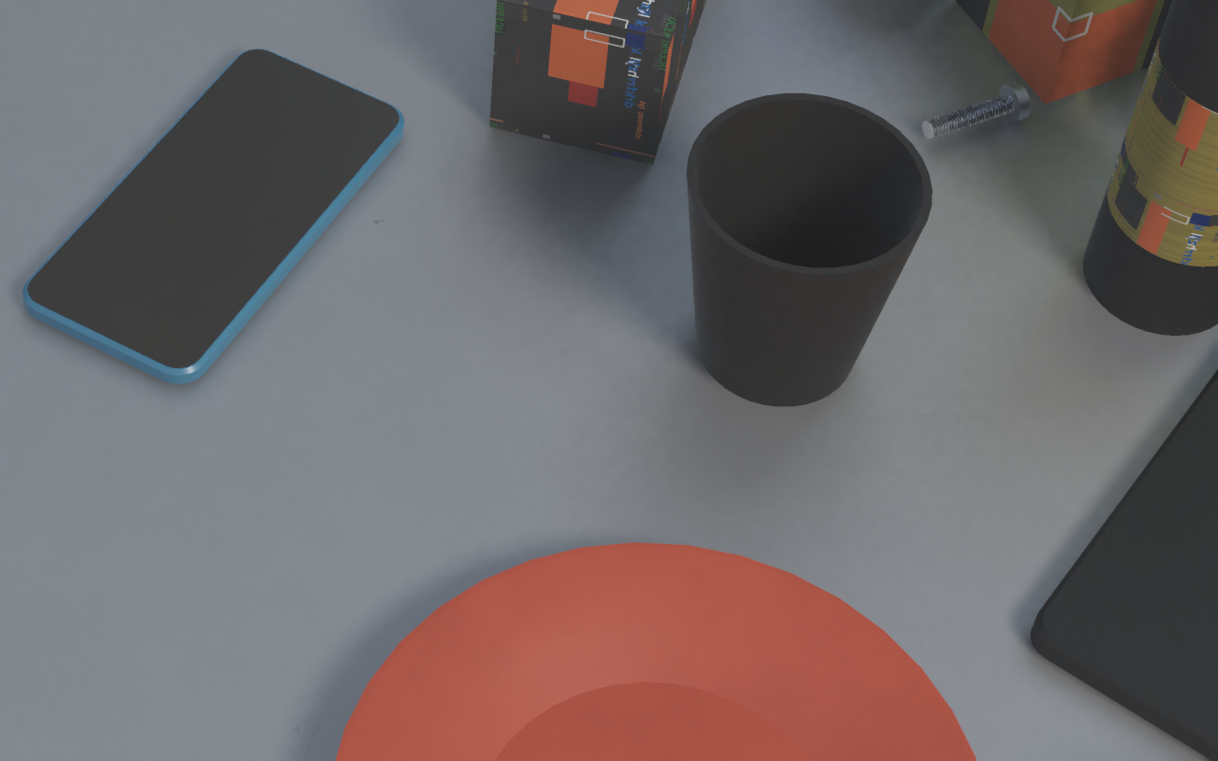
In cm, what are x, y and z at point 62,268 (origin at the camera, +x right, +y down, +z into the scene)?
(-19.9, -4.1, 89.4)

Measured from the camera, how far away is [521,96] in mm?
949

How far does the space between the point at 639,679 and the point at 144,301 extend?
233 millimetres

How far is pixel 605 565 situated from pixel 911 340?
168mm

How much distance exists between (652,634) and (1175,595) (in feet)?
0.59

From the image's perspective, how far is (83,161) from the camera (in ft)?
3.08

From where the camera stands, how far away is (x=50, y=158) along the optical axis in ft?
3.08

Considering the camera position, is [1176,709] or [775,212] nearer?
[1176,709]

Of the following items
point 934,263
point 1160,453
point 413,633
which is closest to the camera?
point 413,633

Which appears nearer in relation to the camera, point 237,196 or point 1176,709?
point 1176,709

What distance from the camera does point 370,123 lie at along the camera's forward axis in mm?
952

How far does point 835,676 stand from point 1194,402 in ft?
0.61

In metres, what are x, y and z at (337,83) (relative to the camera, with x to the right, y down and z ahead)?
(-0.107, -0.117, 0.964)

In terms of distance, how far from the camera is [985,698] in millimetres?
820

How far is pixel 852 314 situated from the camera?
0.84 metres

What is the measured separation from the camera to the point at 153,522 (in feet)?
2.75

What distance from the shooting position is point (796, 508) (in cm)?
86.3
